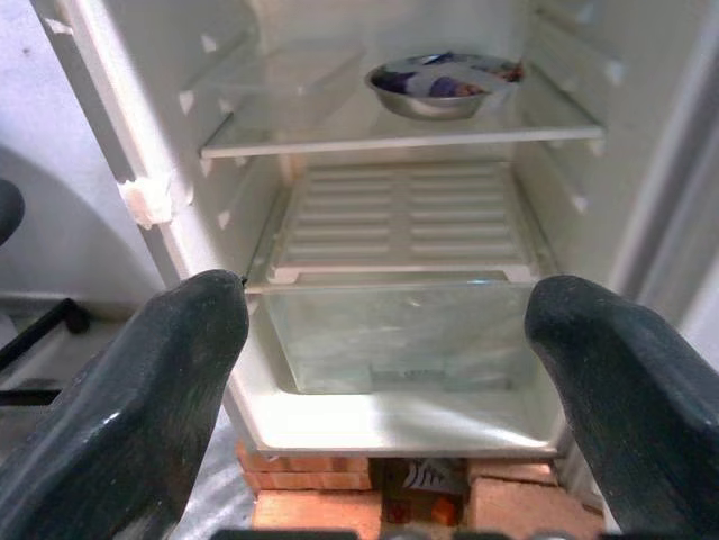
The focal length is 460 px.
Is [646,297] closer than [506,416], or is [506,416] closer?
[646,297]

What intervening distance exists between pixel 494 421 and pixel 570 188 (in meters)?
0.357

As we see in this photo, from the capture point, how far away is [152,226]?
41.2cm

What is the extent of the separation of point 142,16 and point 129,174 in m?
0.129

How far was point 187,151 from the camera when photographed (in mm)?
441

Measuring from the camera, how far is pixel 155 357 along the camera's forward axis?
0.210 feet

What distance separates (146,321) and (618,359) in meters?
0.074

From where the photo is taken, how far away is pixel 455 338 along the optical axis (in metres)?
0.629

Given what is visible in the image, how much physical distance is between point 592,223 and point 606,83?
131mm

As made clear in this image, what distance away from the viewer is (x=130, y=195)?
39.1 centimetres

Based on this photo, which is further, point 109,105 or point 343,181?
point 343,181

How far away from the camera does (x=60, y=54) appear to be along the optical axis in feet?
1.056

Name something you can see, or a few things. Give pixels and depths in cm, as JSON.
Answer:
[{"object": "shiny metal bowl", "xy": [442, 88], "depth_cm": 46.4}]

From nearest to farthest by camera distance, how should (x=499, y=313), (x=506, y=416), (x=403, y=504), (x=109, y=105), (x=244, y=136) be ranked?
1. (x=109, y=105)
2. (x=244, y=136)
3. (x=499, y=313)
4. (x=506, y=416)
5. (x=403, y=504)

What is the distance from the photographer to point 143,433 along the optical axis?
2.34 inches

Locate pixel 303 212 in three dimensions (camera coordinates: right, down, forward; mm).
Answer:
(-82, -86, 656)

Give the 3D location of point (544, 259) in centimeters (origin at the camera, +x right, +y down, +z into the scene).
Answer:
(22.5, -1.6, 55.7)

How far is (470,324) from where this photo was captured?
0.608 meters
